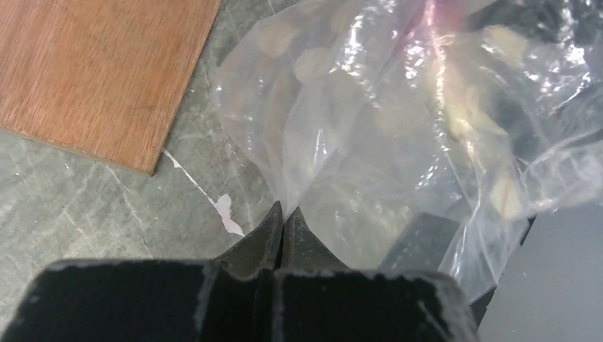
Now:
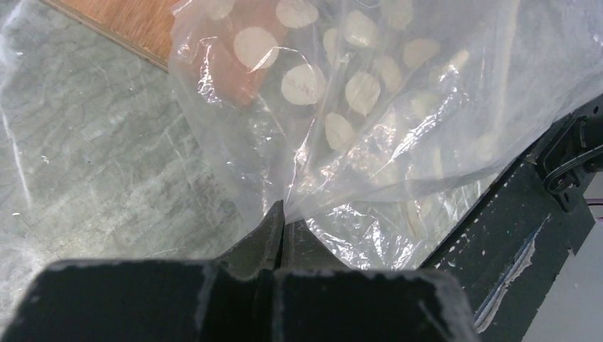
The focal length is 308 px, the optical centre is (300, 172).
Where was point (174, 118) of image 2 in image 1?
[72, 195]
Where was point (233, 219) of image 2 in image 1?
hidden
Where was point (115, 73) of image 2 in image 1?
out of view
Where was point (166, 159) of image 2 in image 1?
[69, 240]
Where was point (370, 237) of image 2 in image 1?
hidden
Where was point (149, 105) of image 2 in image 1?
[42, 187]
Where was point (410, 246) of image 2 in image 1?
hidden
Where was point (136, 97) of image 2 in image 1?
[24, 181]
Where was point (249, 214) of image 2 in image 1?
hidden
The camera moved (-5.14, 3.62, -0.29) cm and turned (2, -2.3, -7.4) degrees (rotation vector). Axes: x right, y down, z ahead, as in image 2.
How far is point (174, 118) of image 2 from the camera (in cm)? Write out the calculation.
In image 1: (72, 195)
Lens distortion: small
With the camera's turn undone = (72, 195) rotated by (-2, 2.3, 7.4) degrees = (89, 177)
Parallax in x = 89 - 174 = -85 px
Pixels from centre = 89 - 300 = -211 px
Depth = (focal length × move right - pixels from centre × move ahead) / parallax = (308 × (-5.14) - (-211) × (-0.29)) / (-85) = (-1583.12 - 61.19) / (-85) = -1644.31 / (-85) = 19.3 cm
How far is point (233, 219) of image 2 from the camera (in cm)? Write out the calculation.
In image 1: hidden, so can't triangulate
Estimated depth ≈ 19.4 cm
